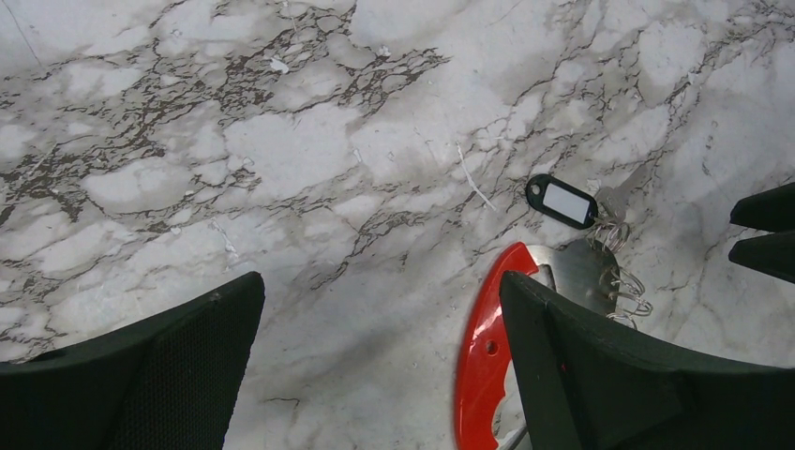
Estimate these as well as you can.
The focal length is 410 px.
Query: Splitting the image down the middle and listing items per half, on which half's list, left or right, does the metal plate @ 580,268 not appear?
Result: left
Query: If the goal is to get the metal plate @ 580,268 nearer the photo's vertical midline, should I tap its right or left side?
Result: right
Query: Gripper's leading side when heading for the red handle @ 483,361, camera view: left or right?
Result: right
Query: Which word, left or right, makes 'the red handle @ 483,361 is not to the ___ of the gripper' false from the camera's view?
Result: right
